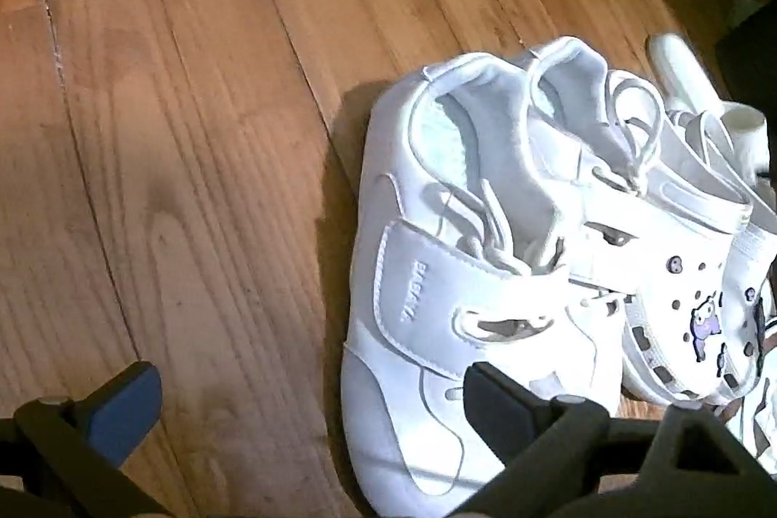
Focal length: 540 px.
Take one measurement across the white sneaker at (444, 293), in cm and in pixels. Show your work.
Real span ≈ 10.0 cm
Endpoints: (350, 313), (568, 268)
Apparent span = sqrt((568 - 350)^2 + (313 - 268)^2) = 223 px
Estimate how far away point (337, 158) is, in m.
0.30
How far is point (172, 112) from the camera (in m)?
0.27
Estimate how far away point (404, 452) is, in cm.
23.0
